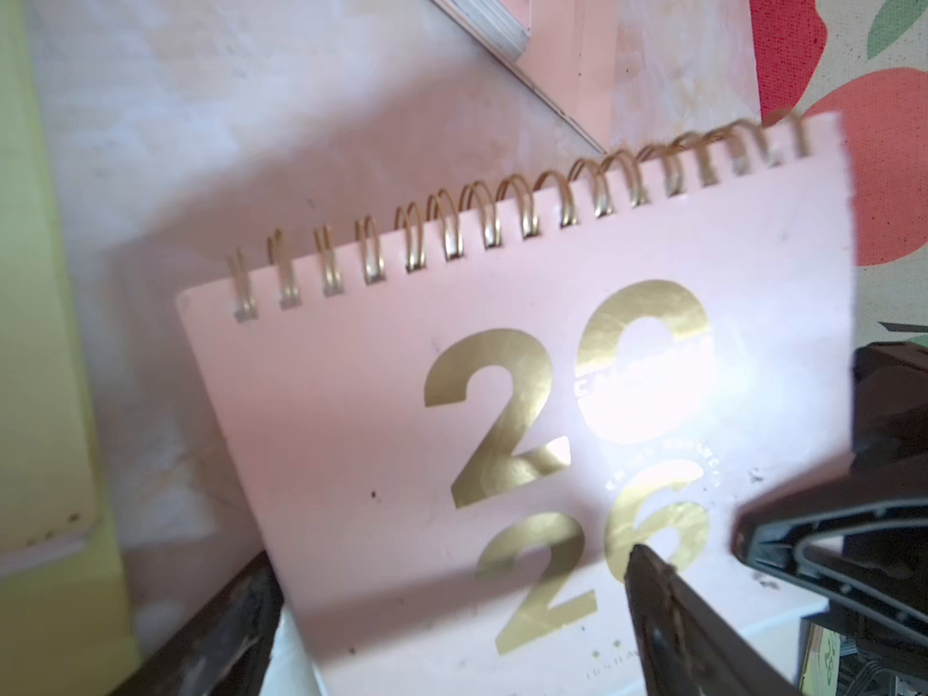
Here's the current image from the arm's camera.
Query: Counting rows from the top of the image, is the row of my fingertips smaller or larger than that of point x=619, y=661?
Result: Smaller
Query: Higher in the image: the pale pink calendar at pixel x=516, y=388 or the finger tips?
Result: The pale pink calendar at pixel x=516, y=388
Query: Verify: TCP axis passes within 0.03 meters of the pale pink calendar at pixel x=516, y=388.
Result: No
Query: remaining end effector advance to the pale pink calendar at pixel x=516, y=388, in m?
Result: 0.007 meters
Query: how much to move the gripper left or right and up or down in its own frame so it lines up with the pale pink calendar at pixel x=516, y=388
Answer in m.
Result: 0.014 meters right, 0.043 meters up
